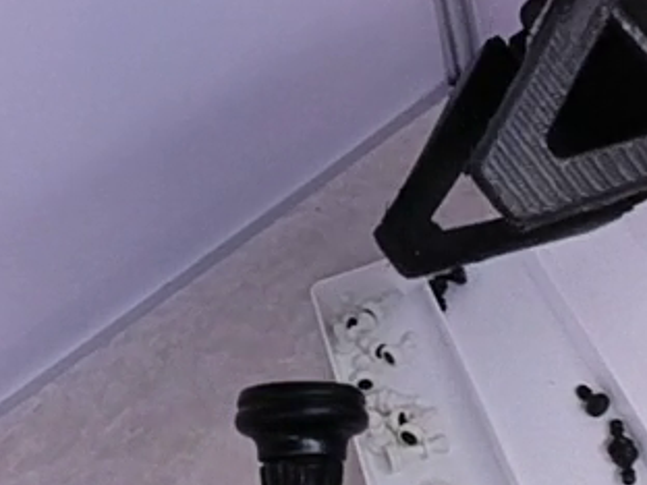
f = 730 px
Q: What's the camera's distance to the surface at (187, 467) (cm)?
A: The z-distance from the camera to the surface at (187, 467) is 48.9 cm.
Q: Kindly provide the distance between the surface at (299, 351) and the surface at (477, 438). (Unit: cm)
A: The distance of the surface at (299, 351) from the surface at (477, 438) is about 15.8 cm.
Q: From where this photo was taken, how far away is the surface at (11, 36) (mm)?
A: The distance from the camera to the surface at (11, 36) is 492 mm.
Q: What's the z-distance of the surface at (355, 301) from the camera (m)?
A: The surface at (355, 301) sits 0.547 m from the camera.
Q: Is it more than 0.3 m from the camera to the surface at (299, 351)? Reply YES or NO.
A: YES
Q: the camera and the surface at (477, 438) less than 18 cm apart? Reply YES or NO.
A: NO
